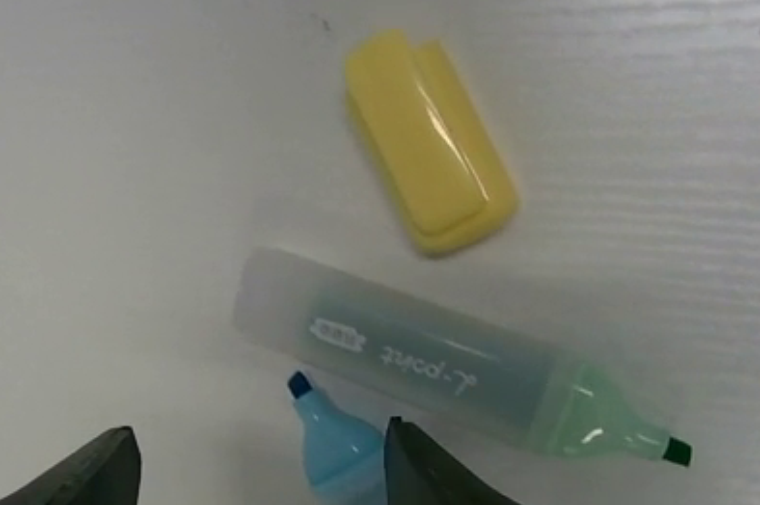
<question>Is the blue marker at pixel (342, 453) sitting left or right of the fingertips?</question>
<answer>Right</answer>
